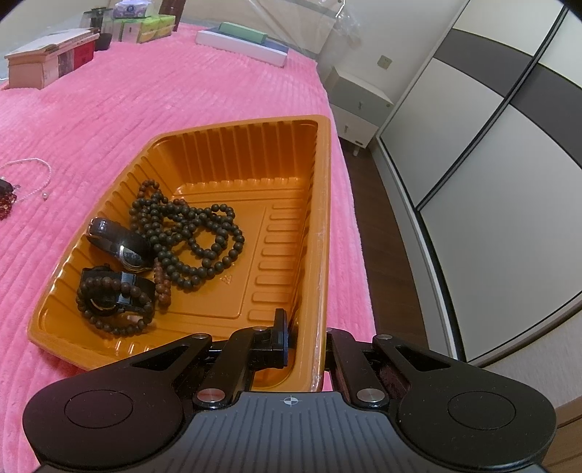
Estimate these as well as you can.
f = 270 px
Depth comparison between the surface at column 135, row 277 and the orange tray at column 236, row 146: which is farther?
orange tray at column 236, row 146
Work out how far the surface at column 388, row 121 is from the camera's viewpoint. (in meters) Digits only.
1.753
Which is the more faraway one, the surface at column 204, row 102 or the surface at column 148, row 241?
surface at column 204, row 102
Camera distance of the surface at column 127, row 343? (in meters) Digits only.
0.168
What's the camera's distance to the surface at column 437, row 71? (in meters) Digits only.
1.280
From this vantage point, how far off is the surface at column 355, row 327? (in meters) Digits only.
0.274
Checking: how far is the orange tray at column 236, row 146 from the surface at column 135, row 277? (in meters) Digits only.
0.169
